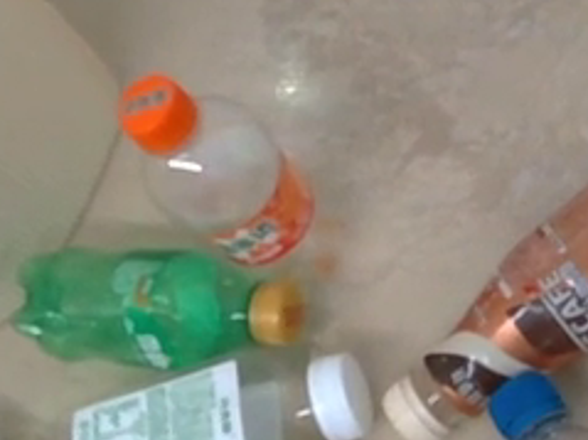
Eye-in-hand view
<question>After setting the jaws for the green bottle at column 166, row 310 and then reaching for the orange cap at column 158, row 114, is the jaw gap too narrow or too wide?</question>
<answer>too wide</answer>
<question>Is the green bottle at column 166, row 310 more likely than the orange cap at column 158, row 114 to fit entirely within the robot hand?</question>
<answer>no</answer>
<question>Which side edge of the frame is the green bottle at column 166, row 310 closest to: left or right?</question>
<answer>left</answer>
